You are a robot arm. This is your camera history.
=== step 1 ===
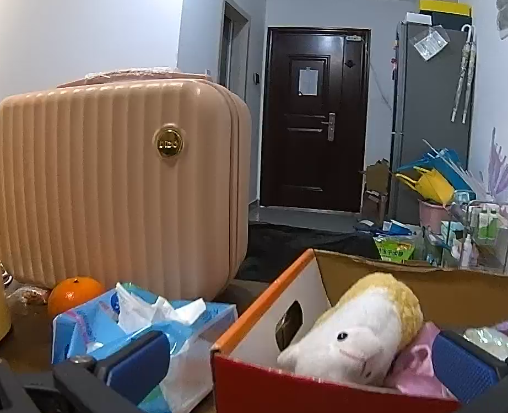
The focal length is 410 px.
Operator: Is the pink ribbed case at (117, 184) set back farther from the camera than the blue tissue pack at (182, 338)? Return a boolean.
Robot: true
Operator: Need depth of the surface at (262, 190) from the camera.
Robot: 482 cm
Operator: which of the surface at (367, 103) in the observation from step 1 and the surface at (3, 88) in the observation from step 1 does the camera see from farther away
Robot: the surface at (367, 103) in the observation from step 1
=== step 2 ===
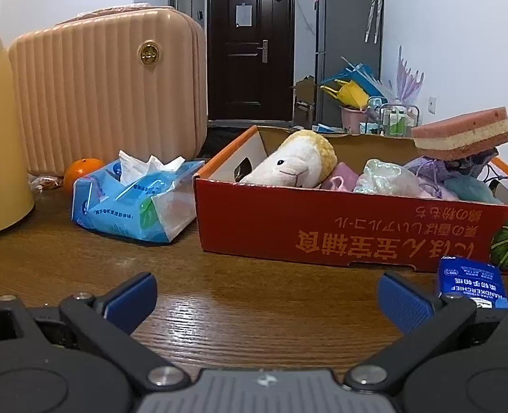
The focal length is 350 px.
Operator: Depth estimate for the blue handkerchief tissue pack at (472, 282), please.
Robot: 21 cm
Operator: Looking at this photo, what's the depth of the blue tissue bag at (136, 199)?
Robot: 32 cm
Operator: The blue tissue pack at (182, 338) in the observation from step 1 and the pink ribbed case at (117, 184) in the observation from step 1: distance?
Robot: 18 cm
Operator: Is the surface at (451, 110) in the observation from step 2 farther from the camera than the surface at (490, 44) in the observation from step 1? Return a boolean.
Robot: false
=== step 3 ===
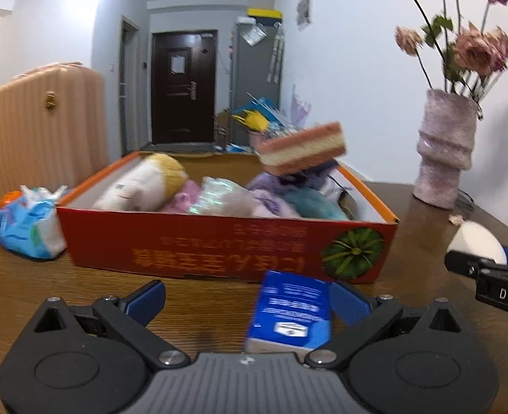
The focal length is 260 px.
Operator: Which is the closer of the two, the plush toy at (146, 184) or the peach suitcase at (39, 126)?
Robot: the plush toy
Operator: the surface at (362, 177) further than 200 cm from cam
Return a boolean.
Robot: false
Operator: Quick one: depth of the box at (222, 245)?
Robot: 21 cm
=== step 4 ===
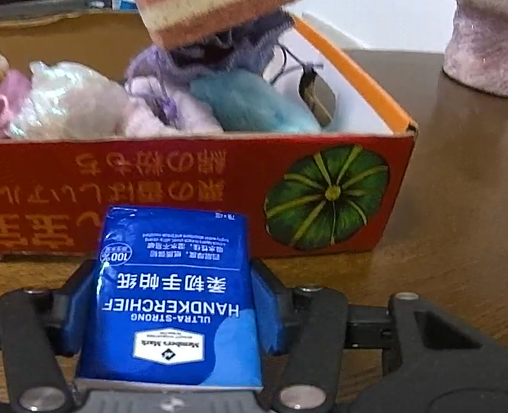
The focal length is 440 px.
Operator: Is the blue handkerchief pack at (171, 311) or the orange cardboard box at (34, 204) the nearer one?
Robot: the blue handkerchief pack
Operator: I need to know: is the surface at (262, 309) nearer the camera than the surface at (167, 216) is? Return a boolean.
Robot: true
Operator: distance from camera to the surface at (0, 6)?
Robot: 361 cm
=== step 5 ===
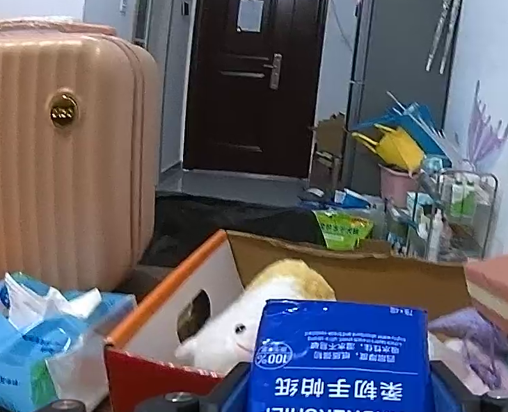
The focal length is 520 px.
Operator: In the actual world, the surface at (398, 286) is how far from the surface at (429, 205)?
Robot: 174 cm
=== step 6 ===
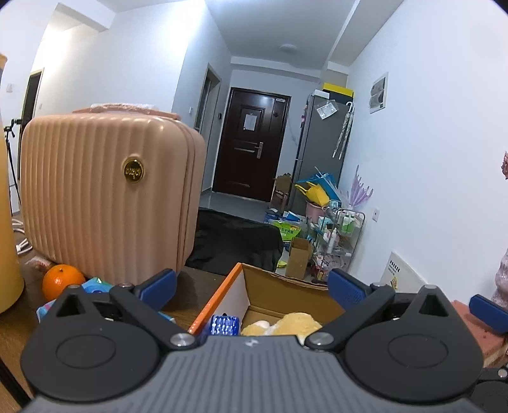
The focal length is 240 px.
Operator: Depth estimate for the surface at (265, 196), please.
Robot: 457 cm
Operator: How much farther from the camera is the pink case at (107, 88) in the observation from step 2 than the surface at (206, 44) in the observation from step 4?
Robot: 20 cm
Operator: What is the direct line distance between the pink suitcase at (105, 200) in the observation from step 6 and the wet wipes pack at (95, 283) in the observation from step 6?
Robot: 10 cm
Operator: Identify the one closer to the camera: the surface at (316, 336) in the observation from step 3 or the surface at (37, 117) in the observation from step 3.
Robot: the surface at (316, 336) in the observation from step 3
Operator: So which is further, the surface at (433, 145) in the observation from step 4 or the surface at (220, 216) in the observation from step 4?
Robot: the surface at (433, 145) in the observation from step 4
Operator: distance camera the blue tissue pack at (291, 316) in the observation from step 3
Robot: 16 cm
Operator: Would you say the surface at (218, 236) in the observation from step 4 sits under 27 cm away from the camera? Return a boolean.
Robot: true
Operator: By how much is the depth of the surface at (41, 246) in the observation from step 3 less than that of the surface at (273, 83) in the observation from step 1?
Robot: 435 cm
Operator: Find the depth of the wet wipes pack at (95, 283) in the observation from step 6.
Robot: 22 cm
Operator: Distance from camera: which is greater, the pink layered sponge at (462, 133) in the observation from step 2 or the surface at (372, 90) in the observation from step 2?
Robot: the surface at (372, 90) in the observation from step 2
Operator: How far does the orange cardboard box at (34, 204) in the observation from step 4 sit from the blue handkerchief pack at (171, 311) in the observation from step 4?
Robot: 9 cm
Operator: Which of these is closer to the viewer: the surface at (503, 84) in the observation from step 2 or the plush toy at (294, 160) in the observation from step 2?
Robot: the plush toy at (294, 160) in the observation from step 2
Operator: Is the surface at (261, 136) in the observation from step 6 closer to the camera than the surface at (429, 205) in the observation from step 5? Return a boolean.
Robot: false
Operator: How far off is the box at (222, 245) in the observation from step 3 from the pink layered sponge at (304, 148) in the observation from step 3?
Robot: 11 cm
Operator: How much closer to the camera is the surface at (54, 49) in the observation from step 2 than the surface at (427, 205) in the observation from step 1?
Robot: 205 cm
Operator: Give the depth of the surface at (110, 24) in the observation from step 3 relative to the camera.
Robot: 205 cm
